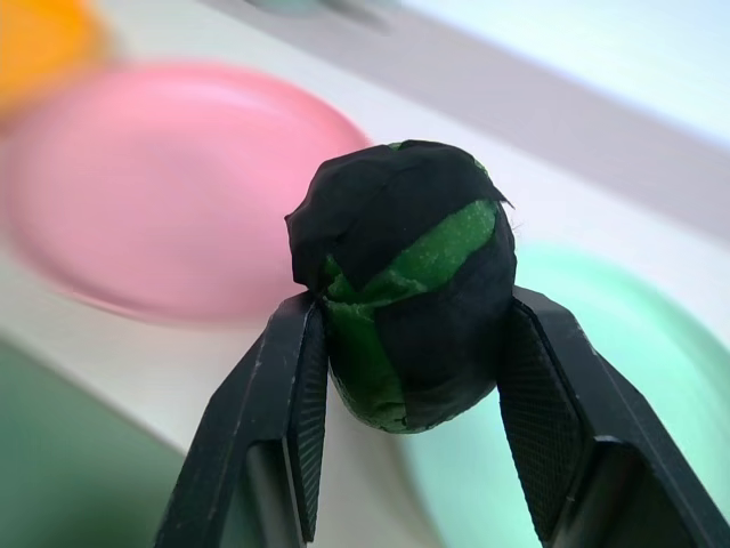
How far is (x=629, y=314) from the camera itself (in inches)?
10.04

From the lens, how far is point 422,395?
8.0cm

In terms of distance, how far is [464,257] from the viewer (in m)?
0.074

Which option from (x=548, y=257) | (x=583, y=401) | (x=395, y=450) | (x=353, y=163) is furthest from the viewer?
(x=548, y=257)

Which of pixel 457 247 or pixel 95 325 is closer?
pixel 457 247

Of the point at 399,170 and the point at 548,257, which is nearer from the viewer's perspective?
the point at 399,170

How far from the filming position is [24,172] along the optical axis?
227mm

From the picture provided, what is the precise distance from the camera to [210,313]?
0.206m

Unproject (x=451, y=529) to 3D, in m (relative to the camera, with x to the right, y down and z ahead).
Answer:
(0.032, 0.090, 0.158)

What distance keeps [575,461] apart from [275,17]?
1.524ft

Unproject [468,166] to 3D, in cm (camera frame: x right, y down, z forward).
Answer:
(2.0, -1.9, 8.1)

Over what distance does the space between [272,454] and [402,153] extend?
0.181ft

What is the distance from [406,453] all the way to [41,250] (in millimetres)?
183

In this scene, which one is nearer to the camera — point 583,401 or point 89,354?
point 583,401

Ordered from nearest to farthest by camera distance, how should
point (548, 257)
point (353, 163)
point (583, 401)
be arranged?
1. point (583, 401)
2. point (353, 163)
3. point (548, 257)

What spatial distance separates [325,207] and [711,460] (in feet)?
0.772

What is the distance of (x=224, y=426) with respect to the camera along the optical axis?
6.1 cm

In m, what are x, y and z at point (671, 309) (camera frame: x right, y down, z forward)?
(0.176, 0.021, 0.251)

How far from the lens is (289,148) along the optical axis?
286mm

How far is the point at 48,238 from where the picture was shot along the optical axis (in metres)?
0.208

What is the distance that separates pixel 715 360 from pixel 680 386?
0.081 ft

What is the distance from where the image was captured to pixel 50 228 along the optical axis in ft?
0.694

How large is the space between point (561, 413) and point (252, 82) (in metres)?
0.294
